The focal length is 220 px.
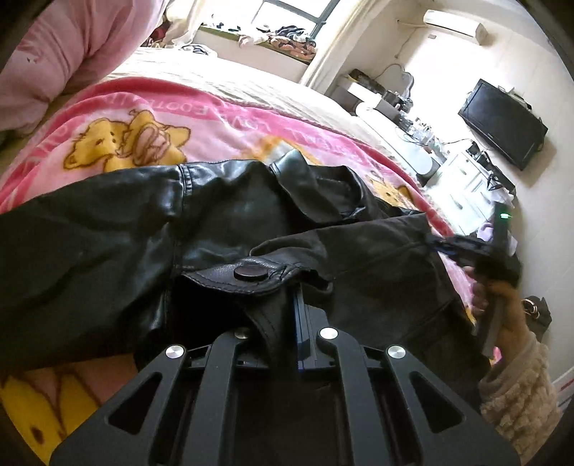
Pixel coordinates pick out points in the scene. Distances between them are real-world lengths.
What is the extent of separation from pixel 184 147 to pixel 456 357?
20.38 inches

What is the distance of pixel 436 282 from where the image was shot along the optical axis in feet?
0.95

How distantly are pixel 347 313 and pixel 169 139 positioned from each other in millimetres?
329

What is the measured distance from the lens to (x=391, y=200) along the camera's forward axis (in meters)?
0.47

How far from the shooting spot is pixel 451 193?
47.55 inches

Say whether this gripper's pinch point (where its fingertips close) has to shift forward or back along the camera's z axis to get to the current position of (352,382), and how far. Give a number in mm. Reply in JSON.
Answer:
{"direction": "back", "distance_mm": 78}

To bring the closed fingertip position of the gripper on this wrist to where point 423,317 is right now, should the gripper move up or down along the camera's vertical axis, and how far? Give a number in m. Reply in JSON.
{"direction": "down", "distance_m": 0.078}

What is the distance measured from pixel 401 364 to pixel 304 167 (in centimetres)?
28.7

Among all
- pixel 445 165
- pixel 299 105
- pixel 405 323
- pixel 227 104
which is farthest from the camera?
pixel 445 165

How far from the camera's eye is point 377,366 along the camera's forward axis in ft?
0.20

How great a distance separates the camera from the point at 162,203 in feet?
0.54

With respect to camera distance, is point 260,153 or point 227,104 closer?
point 260,153

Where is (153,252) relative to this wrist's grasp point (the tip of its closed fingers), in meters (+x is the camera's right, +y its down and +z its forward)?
(-0.093, -0.023, 0.006)

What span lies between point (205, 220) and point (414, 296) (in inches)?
10.90

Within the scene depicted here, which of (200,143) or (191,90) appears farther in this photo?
(191,90)

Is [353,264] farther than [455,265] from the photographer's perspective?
No

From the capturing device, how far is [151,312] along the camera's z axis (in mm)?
112

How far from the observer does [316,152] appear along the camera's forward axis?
459 millimetres

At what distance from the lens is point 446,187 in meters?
1.24

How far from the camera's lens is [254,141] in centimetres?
37.4

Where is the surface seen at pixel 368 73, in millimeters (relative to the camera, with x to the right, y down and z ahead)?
(1106, -2150, 2173)

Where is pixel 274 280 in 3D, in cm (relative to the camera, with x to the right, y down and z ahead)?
(-0.6, 2.2, 11.1)

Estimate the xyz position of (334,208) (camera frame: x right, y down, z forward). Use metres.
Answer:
(0.066, -0.037, 0.291)

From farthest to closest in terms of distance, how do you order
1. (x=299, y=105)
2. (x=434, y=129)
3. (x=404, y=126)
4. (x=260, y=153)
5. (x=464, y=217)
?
(x=404, y=126) > (x=434, y=129) > (x=464, y=217) > (x=299, y=105) > (x=260, y=153)

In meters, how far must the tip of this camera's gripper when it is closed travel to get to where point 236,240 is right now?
0.08

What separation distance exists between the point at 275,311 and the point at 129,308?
8.8cm

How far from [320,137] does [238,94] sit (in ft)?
0.99
